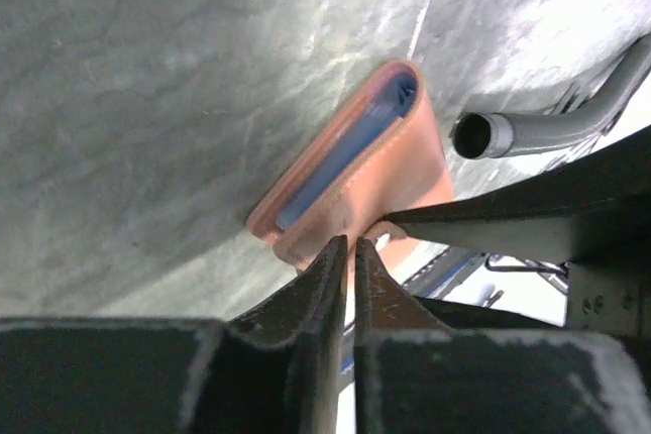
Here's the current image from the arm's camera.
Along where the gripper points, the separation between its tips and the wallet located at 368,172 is 2 cm.
